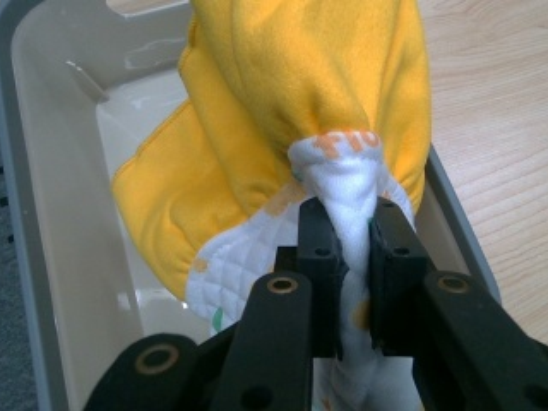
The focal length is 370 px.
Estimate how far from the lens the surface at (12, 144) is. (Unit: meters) About 0.191 meters.
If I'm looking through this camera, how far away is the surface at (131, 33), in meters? About 0.257 meters.
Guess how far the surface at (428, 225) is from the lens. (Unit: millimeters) About 188 millimeters.
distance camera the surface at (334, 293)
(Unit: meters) About 0.079 meters.
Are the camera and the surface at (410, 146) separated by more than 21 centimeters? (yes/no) No.
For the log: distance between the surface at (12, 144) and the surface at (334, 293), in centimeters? About 18.5 centimeters.
